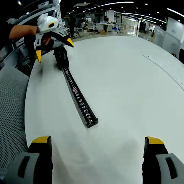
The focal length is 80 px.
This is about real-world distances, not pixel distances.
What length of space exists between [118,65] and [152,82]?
0.424 feet

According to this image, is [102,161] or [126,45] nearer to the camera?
[102,161]

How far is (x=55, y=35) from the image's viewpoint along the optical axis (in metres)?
0.25

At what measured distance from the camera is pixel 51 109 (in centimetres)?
18.8

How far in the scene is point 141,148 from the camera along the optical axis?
0.11 metres

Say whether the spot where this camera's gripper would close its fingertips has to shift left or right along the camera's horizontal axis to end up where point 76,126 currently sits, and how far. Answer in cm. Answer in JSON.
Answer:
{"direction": "left", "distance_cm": 4.8}

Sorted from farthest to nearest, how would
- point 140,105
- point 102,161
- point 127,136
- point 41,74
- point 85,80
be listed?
point 41,74 > point 85,80 > point 140,105 > point 127,136 > point 102,161

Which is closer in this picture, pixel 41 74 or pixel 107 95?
pixel 107 95

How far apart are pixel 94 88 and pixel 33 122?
19.7 centimetres

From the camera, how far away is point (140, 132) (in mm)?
129

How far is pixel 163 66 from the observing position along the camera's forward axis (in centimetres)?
25.2

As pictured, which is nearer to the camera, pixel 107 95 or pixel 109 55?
pixel 107 95

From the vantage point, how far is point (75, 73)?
0.847 ft

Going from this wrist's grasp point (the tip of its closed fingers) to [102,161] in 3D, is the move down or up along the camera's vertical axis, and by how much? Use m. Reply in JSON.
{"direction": "down", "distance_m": 0.056}

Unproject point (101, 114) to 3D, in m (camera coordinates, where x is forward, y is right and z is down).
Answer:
(0.166, 0.020, 0.047)

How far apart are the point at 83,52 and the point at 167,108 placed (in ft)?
1.29

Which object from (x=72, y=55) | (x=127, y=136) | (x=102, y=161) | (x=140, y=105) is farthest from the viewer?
(x=72, y=55)

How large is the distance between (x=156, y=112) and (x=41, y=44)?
41.9cm

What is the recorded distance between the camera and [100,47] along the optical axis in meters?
0.38

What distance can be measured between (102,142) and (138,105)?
11.6 cm

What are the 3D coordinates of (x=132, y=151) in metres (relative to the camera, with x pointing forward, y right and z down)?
(0.109, 0.075, 0.112)

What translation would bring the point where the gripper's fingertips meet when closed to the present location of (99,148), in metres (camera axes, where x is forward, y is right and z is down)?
(0.004, -0.002, 0.035)

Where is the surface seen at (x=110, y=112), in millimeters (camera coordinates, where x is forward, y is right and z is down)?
(166, 39, 43)

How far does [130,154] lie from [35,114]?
254mm

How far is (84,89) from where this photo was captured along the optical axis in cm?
21.2

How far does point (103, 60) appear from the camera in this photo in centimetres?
28.9

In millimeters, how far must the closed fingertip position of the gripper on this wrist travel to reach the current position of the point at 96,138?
27
